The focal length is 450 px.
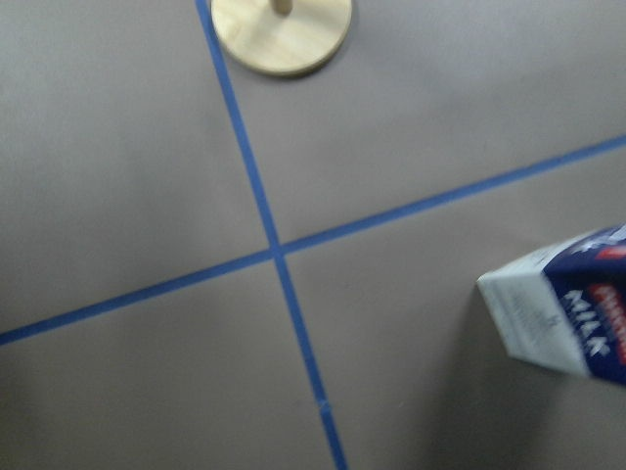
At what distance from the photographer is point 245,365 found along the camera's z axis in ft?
1.246

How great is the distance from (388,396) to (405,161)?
0.201 m

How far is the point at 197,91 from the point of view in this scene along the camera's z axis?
0.405m

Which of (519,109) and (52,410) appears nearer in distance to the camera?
(52,410)

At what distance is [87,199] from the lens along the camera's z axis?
1.294 feet

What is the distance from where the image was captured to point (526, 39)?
412mm

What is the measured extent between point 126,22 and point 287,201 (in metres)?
0.220

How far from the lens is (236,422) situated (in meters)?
0.375

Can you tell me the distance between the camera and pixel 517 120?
404mm

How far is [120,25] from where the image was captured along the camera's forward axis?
411 millimetres

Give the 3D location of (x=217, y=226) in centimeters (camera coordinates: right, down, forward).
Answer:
(-8.3, -0.9, 39.3)

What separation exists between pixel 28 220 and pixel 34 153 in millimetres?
60

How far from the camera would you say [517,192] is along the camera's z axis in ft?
1.304

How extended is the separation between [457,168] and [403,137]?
5.4 centimetres

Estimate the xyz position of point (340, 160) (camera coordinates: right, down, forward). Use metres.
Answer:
(0.024, -0.068, 0.399)

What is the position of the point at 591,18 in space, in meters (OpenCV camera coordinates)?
(0.255, -0.201, 0.415)

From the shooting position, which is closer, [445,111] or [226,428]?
[226,428]

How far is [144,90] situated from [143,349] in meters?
0.226

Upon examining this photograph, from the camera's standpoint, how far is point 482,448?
37.3 cm

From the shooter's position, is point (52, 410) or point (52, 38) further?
point (52, 38)

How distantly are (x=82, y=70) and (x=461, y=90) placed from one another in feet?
1.114
